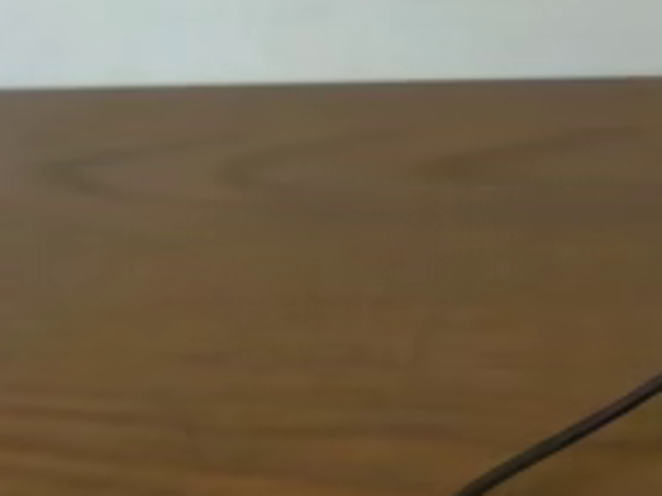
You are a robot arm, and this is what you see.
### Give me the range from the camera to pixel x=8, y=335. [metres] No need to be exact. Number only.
0.47

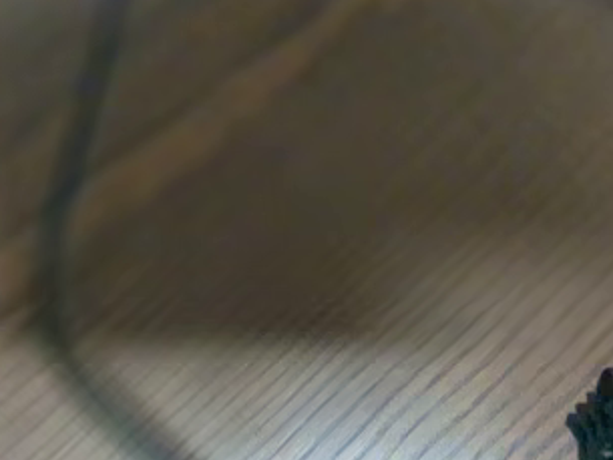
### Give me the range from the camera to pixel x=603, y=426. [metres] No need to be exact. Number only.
0.10

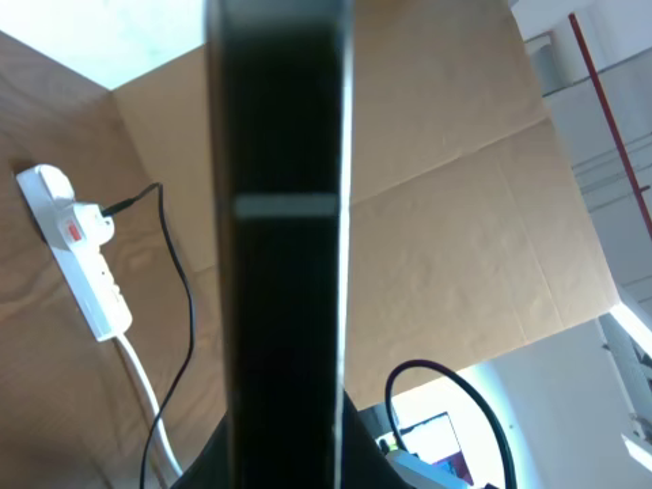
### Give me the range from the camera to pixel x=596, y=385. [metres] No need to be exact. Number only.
3.47

